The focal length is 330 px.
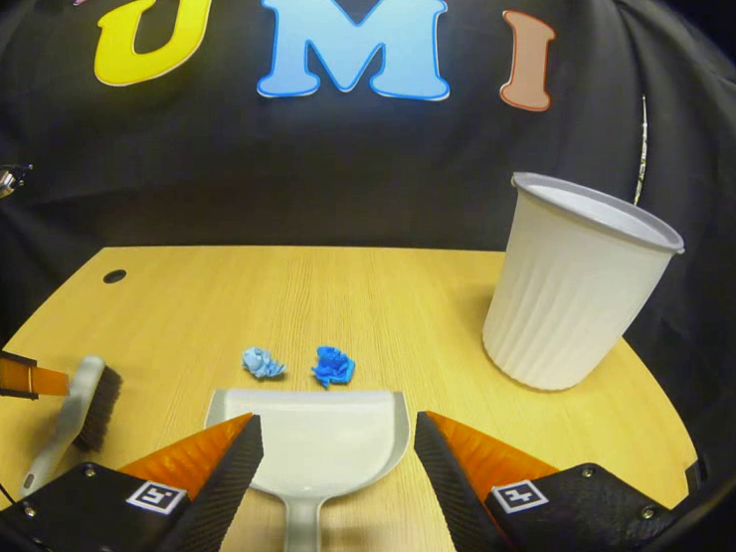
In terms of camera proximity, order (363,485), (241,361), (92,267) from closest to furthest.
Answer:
(363,485) < (241,361) < (92,267)

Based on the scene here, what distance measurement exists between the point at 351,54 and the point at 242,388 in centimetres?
56.2

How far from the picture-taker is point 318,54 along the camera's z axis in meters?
0.392

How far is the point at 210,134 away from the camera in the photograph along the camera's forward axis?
44.0cm

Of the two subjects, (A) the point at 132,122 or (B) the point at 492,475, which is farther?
(A) the point at 132,122

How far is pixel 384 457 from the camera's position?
22.6cm

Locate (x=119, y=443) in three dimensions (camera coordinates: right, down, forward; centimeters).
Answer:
(-23.3, 18.3, 19.3)

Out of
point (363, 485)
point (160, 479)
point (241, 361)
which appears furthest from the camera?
point (241, 361)

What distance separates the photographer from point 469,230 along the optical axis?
58.3 cm

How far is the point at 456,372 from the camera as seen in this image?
33.1 centimetres

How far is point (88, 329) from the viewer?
30.7 centimetres

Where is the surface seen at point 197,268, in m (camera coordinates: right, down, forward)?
(-0.279, -0.016, 0.469)

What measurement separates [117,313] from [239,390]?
249 millimetres

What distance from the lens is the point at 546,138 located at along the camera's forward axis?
0.496 meters

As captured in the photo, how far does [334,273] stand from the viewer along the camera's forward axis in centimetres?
49.0

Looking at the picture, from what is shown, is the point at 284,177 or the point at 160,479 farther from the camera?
the point at 284,177

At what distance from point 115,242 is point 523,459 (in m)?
0.736

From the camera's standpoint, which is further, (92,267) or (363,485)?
(92,267)

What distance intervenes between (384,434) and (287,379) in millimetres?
119

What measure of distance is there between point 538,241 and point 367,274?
292 millimetres

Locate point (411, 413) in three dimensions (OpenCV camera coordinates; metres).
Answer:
(0.045, 0.150, 0.281)

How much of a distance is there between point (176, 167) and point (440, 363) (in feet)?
1.790

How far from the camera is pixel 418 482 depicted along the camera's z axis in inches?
8.40
